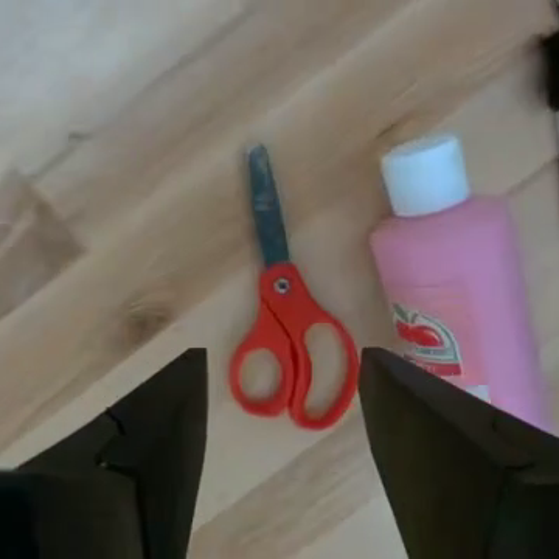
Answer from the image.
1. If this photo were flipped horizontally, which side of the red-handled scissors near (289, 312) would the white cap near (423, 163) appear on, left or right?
left
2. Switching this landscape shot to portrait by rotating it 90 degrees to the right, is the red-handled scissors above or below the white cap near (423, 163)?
above
